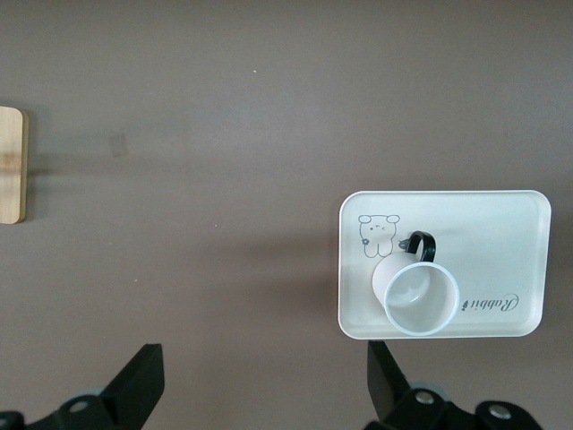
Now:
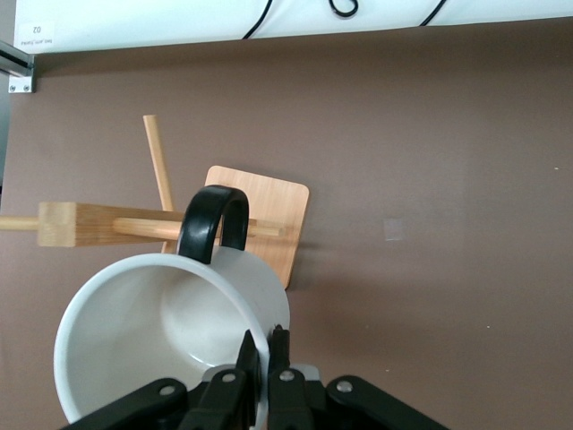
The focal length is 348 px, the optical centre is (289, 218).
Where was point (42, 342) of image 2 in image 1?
out of view
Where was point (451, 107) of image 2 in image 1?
[156, 14]
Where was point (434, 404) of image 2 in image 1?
[181, 301]
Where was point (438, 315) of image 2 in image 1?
[172, 222]
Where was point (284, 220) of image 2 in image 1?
[1, 148]
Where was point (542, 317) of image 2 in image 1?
[258, 209]
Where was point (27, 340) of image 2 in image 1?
out of view
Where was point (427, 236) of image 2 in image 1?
[151, 147]
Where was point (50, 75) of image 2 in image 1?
out of view
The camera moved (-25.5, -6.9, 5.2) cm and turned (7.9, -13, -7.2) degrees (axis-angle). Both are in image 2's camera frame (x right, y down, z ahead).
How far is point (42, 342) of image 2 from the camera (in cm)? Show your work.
Same point in image 1: out of view, so can't triangulate
Depth ~ 59.7 cm
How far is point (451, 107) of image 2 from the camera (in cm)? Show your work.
Same point in image 1: (156, 14)
Lens distortion: small
Corrected for the turn = (156, 14) rotated by (-7.9, 13, 7.2) degrees = (267, 73)
Disparity in x = 267 - 451 = -184 px
Pixels from centre = 267 - 289 = -22 px
Depth = (focal length * move right - pixels from centre * move ahead) / disparity = (348 * (-25.5) - (-22) * 5.2) / (-184) = (-8874 - (-114.4)) / (-184) = -8759.6 / (-184) = 47.6 cm
